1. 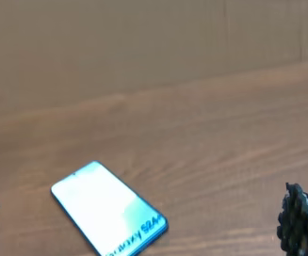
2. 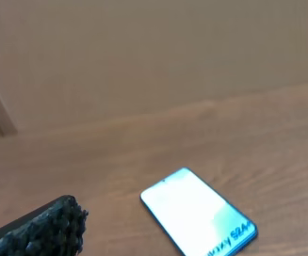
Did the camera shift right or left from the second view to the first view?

right

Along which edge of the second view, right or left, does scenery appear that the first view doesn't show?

left

